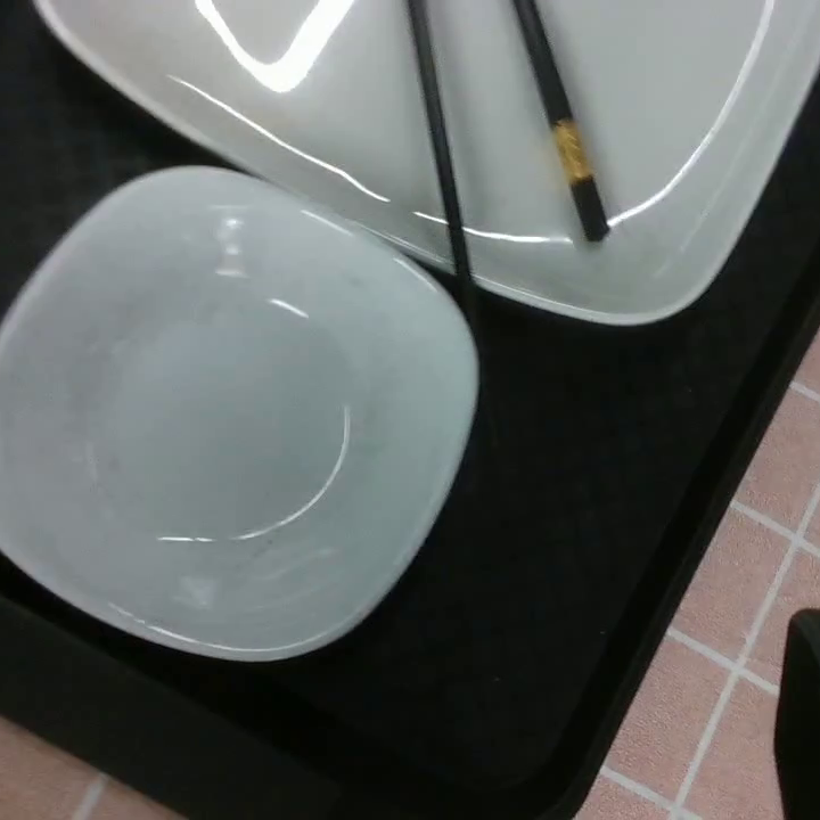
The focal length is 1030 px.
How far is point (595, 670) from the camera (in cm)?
32.6
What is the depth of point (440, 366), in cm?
30.5
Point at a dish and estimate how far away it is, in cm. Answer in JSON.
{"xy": [216, 417], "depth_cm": 30.6}
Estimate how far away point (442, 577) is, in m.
0.319
